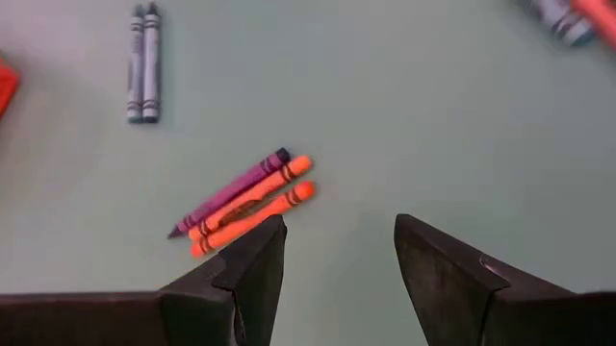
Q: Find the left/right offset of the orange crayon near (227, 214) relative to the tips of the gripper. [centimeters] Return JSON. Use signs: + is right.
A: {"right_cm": -5.7}
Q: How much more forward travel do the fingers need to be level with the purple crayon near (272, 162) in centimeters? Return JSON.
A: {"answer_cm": 6.5}
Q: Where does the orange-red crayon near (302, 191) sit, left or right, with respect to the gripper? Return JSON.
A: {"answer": "left"}
